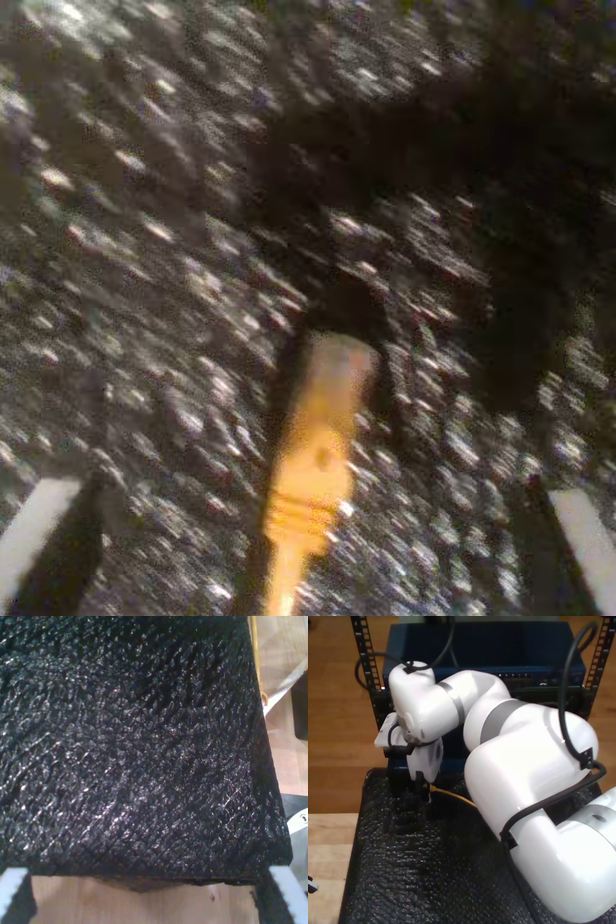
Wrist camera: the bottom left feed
Would you say the spot at pixel (107,783) or the spot at pixel (292,820) is farther from the camera? spot at pixel (292,820)
Estimate how far the spot at pixel (25,782) lies from the spot at pixel (107,783) in the physical scene. (in inches) No need to be exact. Digits only. 2
How much distance lies between the spot at pixel (147,782) and the spot at pixel (292,820), point to point in inches? No need to be exact. Digits only. 7
For this image, is the camera closer to the spot at pixel (4,857) or not, when compared with the spot at pixel (42,647)? Return a boolean. True
Distance of the spot at pixel (25,782) from camera < 20 inches? Return a boolean. True
